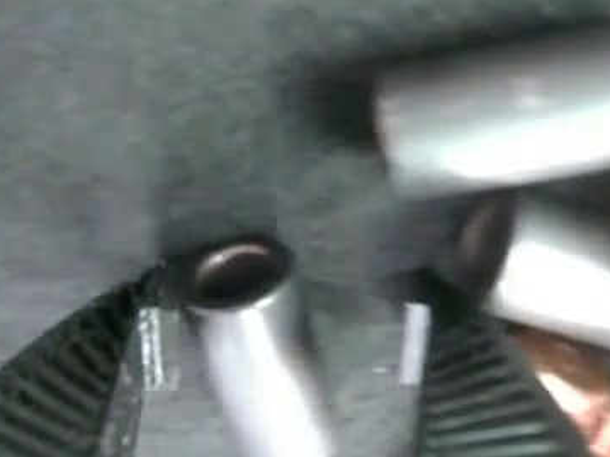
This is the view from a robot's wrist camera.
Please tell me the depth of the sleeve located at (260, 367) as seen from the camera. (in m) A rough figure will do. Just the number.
0.14
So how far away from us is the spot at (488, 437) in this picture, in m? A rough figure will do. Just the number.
0.10
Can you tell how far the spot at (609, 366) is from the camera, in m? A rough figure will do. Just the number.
0.16
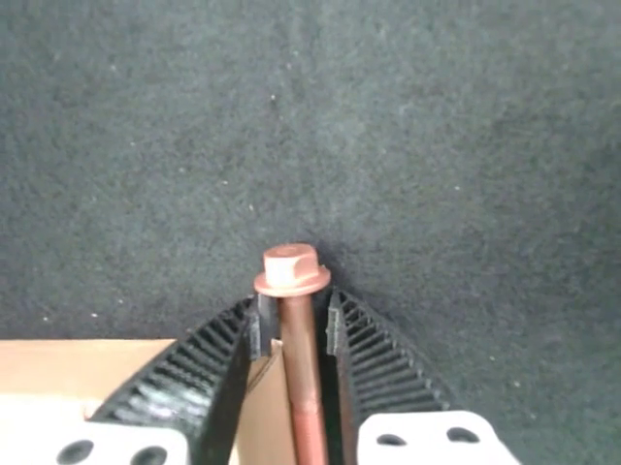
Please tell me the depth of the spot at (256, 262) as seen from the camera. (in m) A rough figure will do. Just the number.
0.15
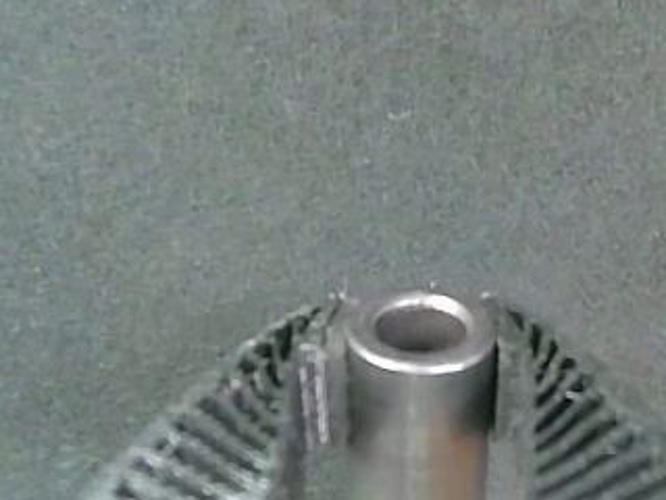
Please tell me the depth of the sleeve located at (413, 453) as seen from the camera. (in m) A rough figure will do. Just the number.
0.12
